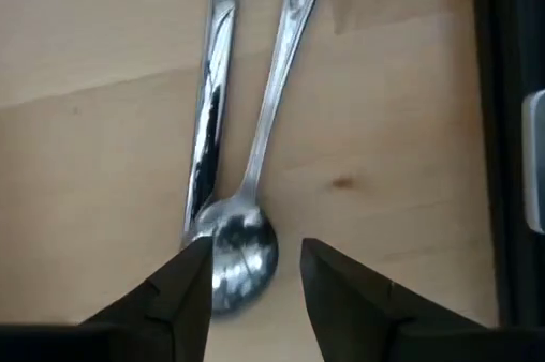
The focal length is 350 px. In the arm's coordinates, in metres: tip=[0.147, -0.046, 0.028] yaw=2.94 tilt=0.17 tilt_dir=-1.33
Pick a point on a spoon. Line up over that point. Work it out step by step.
Spoon: at (240, 252)
Where the gripper would land: (260, 220)
Offset right in the picture ~ -0.007 m
Offset up in the picture ~ -0.014 m
Picture right, in the arm's axes = (cos(yaw), sin(yaw)) = (cos(2.94), sin(2.94)) = (-0.980, 0.200)
Picture up, in the arm's axes = (-sin(yaw), cos(yaw)) = (-0.200, -0.980)
Move = offset right * picture right + offset up * picture up = -0.007 * (-0.980, 0.200) + (-0.014) * (-0.200, -0.980) = (0.010, 0.012) m
New position = tip + move = (0.147, -0.046) + (0.010, 0.012) = (0.157, -0.034) m
Distance to move = sqrt(0.010**2 + 0.012**2) = 0.016 m
Lined up to begin with (within 0.02 m)? 0.016 < 0.02, so yes
